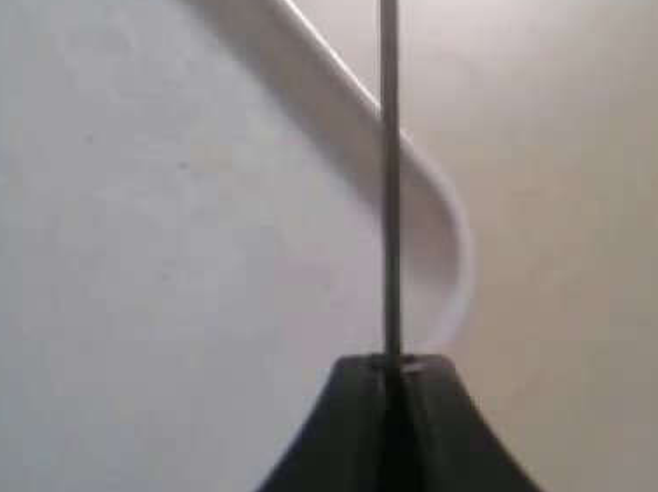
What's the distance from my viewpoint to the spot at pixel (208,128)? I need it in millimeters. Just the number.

210

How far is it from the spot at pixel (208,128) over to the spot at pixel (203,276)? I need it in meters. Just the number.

0.037

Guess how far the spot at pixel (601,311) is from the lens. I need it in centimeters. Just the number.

28.5

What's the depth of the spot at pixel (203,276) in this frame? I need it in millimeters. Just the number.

201

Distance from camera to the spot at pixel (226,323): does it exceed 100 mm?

Yes

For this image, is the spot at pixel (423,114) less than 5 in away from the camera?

No

